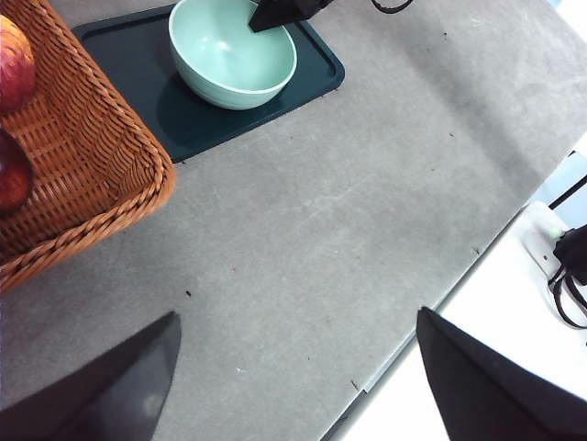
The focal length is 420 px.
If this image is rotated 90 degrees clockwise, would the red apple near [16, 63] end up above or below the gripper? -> above
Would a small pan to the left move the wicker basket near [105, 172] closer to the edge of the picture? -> no
